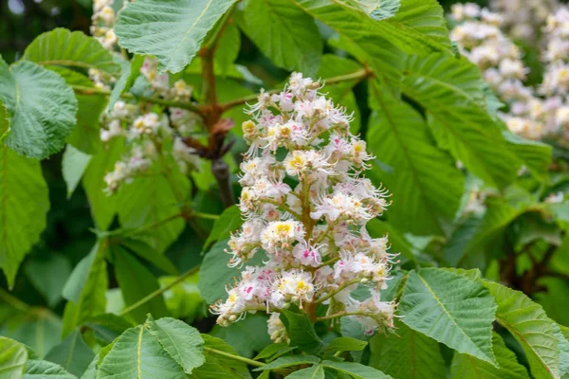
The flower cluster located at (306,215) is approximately 10.7 cm in width.
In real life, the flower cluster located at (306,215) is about 16.6 cm long.
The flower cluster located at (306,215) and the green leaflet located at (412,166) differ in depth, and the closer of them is the flower cluster.
